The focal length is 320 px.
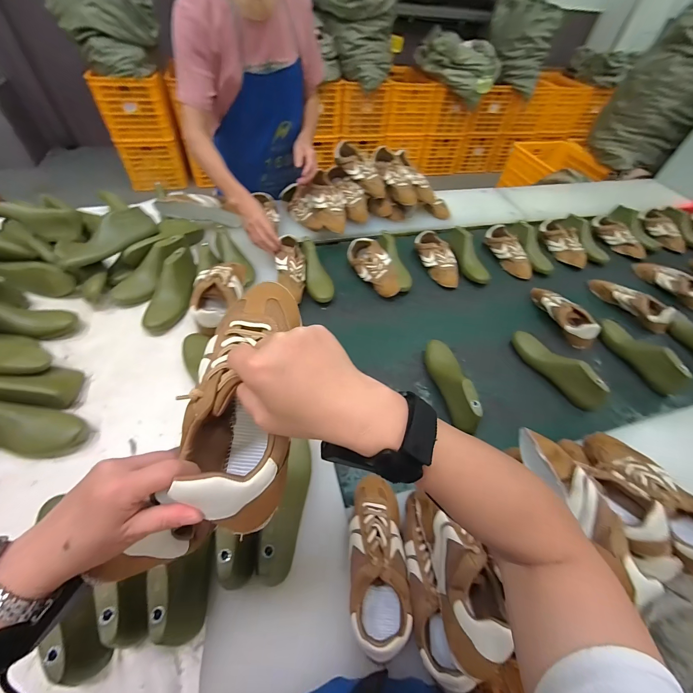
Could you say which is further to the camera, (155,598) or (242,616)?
(242,616)

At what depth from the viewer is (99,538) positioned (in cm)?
22.4

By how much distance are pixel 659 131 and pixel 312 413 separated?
7.889ft

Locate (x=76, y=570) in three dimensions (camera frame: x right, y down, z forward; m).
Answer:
(-0.193, 0.160, 0.227)

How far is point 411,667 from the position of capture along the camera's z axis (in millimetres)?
443

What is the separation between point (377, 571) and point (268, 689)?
0.216 meters

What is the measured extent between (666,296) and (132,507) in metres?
1.647

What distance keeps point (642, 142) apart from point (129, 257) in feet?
8.017

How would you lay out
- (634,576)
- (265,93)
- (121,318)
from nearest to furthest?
(634,576) < (121,318) < (265,93)

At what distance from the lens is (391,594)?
1.579 feet

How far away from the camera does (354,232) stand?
1113 mm

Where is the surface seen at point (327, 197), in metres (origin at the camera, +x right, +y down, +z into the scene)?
(-0.064, -0.486, 1.040)

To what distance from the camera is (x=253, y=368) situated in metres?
0.205

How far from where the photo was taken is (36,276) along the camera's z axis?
0.758 metres

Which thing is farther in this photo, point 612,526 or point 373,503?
point 373,503

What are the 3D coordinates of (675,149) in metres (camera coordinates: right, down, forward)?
(1.635, -0.980, 1.584)

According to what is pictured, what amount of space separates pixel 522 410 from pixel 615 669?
74.6cm

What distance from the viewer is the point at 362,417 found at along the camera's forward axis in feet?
0.695

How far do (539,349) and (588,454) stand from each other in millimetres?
297

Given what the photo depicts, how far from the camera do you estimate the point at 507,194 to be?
1.421 m

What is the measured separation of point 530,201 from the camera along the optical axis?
1.405 metres

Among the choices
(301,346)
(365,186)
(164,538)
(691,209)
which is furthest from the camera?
(691,209)

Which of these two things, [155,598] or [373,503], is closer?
[155,598]
